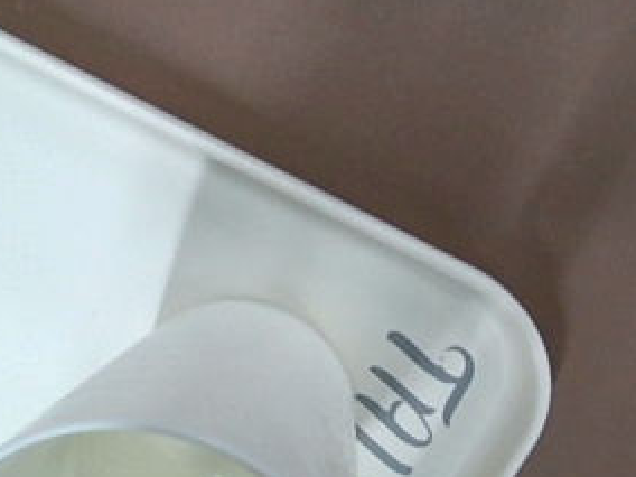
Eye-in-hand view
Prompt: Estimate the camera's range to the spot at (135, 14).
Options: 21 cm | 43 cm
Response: 21 cm

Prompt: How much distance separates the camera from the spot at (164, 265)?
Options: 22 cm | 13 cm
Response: 22 cm

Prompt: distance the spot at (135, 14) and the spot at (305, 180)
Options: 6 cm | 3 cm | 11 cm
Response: 6 cm

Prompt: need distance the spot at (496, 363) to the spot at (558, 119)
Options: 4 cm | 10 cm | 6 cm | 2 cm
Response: 6 cm

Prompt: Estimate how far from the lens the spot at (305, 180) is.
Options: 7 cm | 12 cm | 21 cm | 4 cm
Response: 21 cm

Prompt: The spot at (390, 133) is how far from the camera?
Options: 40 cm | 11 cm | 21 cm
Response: 21 cm

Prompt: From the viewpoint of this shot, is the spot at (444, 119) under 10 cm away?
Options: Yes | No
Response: No

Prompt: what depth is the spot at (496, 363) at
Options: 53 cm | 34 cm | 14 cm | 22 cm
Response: 22 cm

